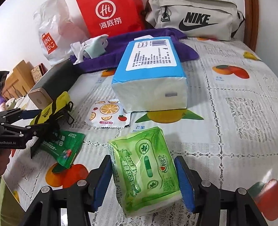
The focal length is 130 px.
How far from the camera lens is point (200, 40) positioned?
0.348m

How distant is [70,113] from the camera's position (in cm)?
22.4

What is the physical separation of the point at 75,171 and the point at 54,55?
0.568 meters

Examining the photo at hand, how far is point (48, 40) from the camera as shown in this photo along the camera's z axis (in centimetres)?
39.7

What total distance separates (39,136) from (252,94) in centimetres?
38.3

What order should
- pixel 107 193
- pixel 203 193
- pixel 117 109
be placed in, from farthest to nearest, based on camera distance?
1. pixel 117 109
2. pixel 107 193
3. pixel 203 193

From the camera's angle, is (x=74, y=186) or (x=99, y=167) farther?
(x=99, y=167)

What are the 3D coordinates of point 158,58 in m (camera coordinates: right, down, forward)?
(0.026, -0.074, 0.164)

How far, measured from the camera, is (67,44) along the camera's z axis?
1.434 ft

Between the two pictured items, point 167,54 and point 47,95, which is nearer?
point 167,54

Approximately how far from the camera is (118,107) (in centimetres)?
19.7

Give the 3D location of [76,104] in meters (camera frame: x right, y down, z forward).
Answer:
(-0.125, -0.018, 0.238)

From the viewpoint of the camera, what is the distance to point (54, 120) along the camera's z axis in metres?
0.184

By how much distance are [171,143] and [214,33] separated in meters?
0.436

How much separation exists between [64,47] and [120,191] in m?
0.584

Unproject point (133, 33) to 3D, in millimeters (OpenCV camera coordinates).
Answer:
(-24, -287, 408)

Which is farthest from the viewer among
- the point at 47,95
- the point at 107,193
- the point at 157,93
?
the point at 47,95

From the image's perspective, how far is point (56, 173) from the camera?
144 mm

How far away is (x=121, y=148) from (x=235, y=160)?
12.1cm

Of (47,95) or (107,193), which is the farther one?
(47,95)

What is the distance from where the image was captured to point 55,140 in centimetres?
17.6

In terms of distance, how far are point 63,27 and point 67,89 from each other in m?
0.345

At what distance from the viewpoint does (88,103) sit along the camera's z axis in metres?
0.230
